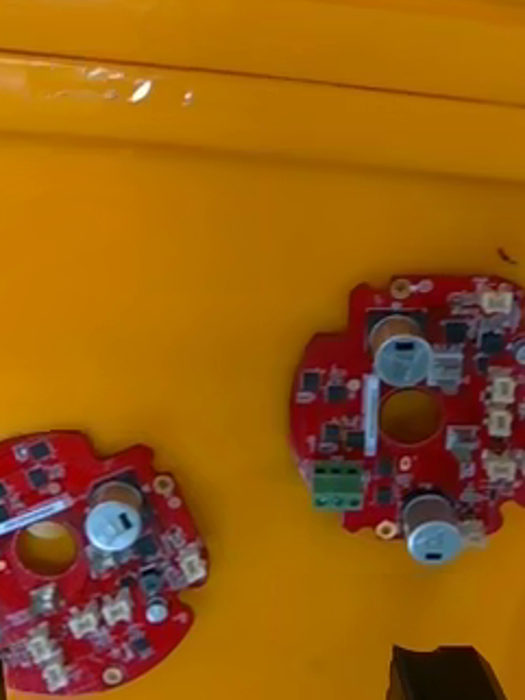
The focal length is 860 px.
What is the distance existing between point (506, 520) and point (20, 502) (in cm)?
16.0

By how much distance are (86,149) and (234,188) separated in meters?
0.042

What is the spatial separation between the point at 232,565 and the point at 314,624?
4.0cm

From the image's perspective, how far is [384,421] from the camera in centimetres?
27.2

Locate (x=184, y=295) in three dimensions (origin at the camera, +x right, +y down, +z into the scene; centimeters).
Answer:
(-2.3, -1.6, 24.8)

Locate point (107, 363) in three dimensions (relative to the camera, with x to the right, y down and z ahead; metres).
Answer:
(-0.046, 0.004, 0.253)

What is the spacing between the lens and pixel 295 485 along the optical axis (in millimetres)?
281

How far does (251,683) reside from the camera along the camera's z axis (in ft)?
1.032

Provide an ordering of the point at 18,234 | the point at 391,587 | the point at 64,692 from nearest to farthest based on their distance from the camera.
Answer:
the point at 18,234
the point at 64,692
the point at 391,587

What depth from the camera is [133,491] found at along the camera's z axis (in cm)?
26.0

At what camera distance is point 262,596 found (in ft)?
0.979

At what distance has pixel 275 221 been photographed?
243 millimetres

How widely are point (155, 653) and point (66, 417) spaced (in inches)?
3.31

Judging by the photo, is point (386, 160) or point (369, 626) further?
point (369, 626)

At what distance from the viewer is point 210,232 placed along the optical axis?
0.791 feet

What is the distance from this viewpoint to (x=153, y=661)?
0.285 m

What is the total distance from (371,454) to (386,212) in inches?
3.01

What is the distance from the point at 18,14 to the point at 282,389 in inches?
5.71

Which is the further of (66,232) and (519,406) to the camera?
(519,406)

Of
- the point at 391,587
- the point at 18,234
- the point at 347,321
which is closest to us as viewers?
the point at 18,234

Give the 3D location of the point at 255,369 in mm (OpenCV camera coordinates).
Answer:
(-2, 6, 262)

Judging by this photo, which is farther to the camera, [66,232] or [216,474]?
[216,474]

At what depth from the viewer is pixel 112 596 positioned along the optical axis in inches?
10.78
